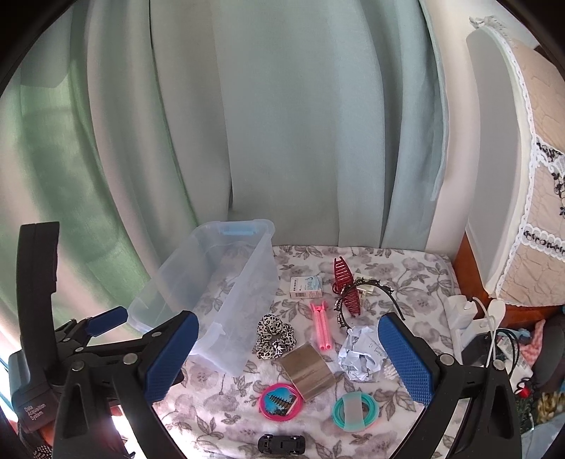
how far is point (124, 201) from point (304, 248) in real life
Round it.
~46 centimetres
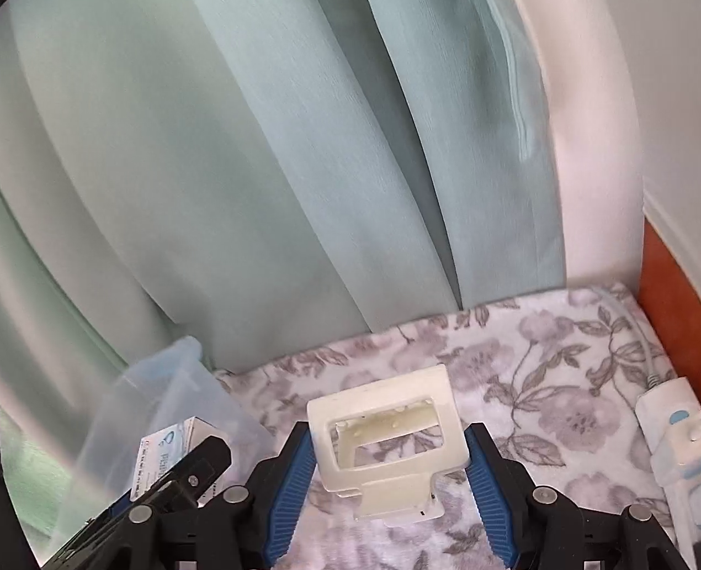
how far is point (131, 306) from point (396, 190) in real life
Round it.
~38 centimetres
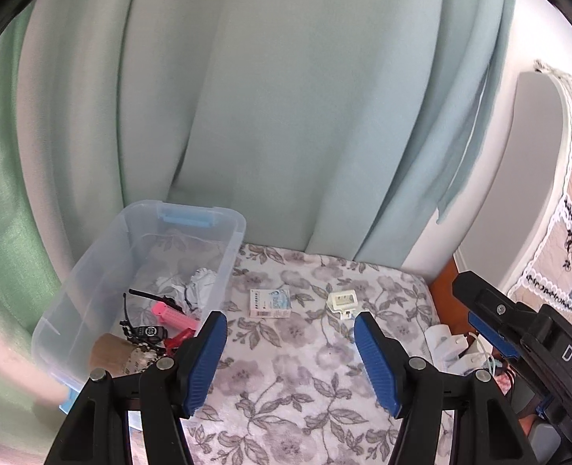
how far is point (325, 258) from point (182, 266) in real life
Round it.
~30 centimetres
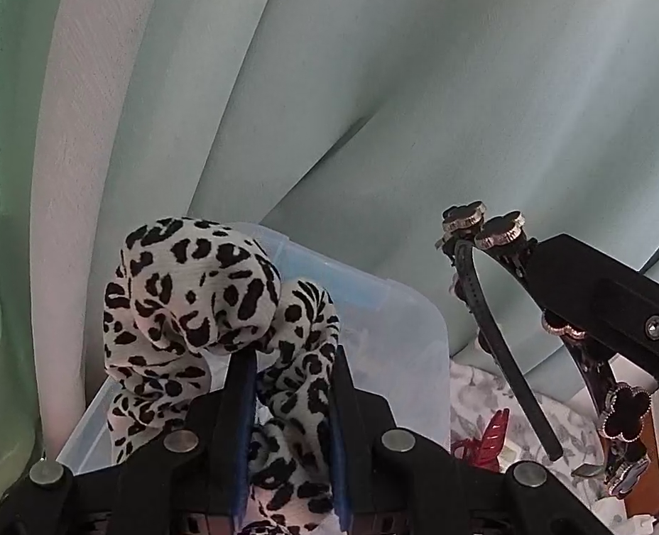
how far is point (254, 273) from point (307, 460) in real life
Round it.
~5 centimetres
